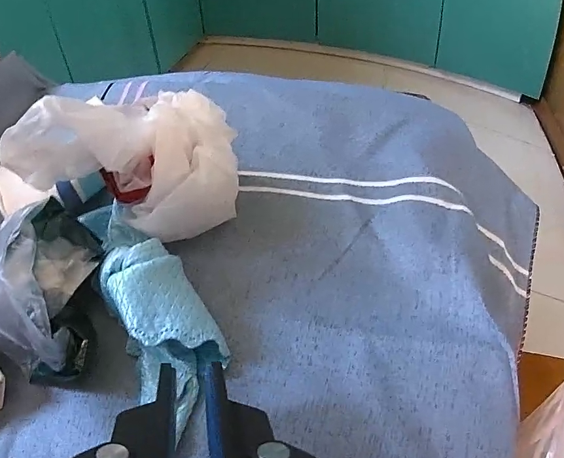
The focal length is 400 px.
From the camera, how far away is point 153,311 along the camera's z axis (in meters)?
0.141

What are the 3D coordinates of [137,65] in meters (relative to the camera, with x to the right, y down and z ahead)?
(-0.391, -0.485, 1.044)

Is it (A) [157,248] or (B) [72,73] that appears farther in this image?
(B) [72,73]

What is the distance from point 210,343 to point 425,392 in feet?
0.286

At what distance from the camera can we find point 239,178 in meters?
0.227

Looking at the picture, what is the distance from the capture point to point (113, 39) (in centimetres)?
90.2

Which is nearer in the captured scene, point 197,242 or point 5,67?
point 197,242

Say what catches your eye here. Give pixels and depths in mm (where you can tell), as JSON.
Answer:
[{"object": "clear bag", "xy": [17, 294]}, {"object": "light blue wipe", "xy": [153, 294], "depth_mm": 144}]

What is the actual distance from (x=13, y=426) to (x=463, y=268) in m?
0.214

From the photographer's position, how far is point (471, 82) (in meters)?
1.279

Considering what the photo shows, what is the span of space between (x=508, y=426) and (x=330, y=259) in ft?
0.364

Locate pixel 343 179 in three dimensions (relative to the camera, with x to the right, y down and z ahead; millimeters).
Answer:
(35, -28, 224)

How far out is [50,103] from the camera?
0.142 m

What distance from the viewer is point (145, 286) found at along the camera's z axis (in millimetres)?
144

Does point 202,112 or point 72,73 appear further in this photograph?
point 72,73

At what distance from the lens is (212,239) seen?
0.646 feet

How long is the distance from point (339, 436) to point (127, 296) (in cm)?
9.5

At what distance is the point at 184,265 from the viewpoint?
0.609 feet
